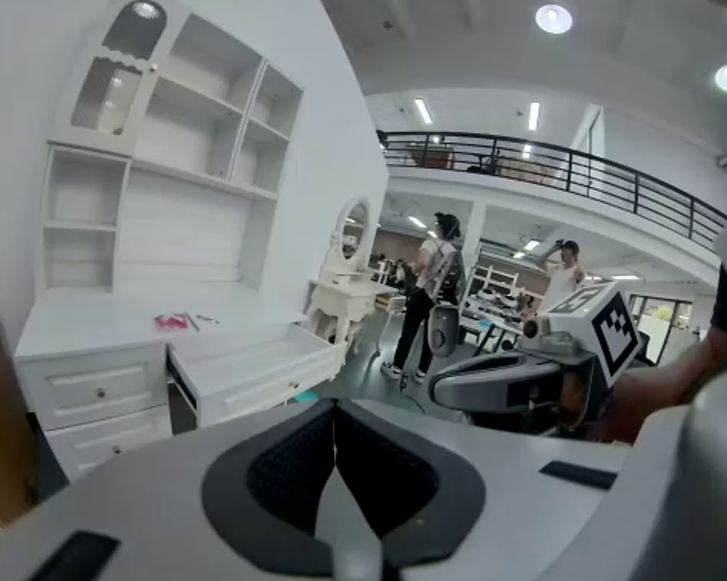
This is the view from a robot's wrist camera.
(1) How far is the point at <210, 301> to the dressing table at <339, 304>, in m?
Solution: About 1.090 m apart.
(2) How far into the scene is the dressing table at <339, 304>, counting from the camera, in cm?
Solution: Looks like 184.2 cm.
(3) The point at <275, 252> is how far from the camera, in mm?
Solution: Its depth is about 1505 mm.
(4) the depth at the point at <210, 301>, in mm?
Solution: The camera is 852 mm from the point at <210, 301>.
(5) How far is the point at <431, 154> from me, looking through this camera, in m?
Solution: Maybe 4.415 m.
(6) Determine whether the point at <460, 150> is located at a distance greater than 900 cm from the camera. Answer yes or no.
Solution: No.
